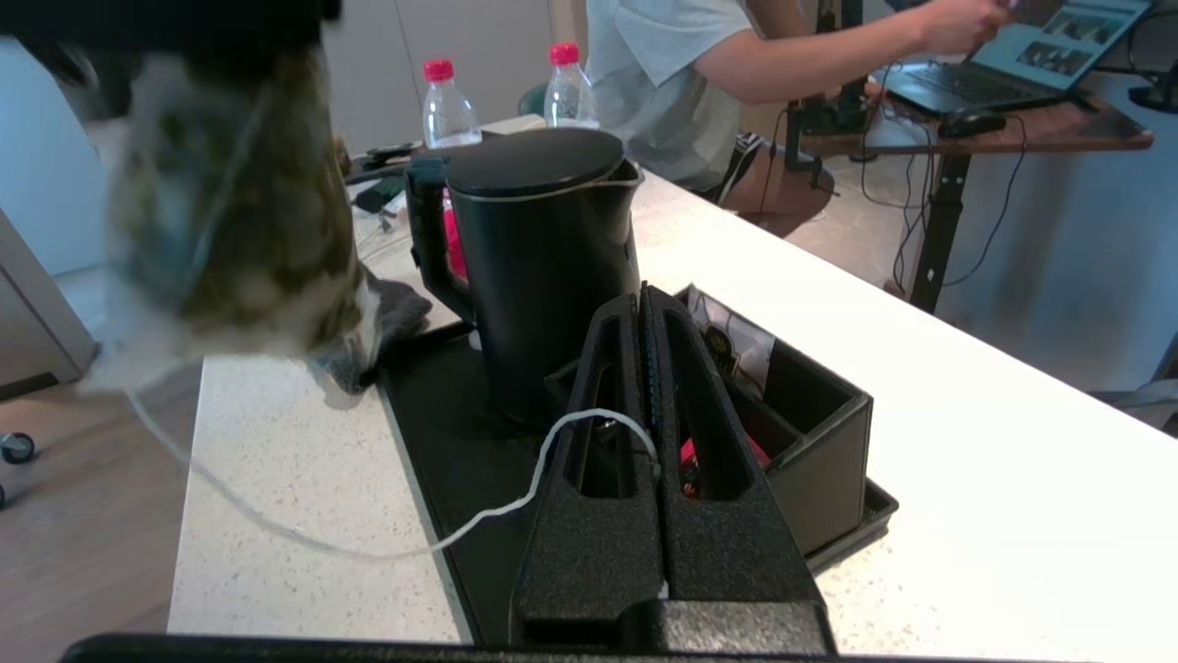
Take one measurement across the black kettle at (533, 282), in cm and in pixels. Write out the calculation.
Real size: about 20.5 cm
Opposite edges: (519, 134), (548, 421)
Size in the image = sqrt((548 - 519)^2 + (421 - 134)^2) = 288 px
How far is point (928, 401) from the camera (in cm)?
42.0
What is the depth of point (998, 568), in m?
0.312
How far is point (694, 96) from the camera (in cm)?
111.2
